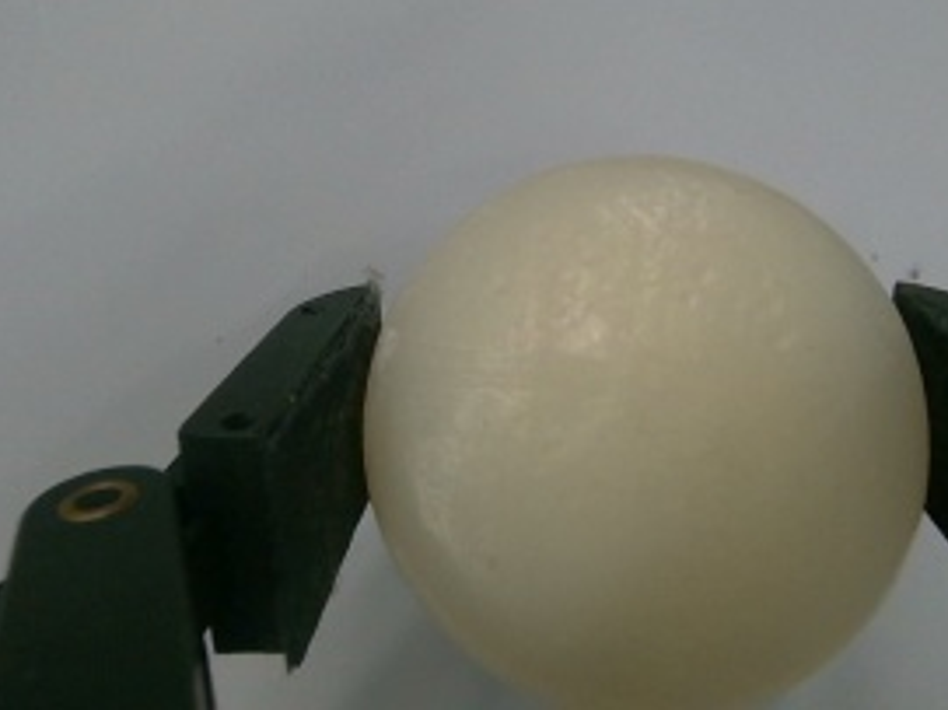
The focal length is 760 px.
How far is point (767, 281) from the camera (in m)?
0.08
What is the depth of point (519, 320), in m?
0.08
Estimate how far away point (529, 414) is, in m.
0.08
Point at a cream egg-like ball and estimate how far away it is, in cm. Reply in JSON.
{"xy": [648, 421], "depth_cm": 7.5}
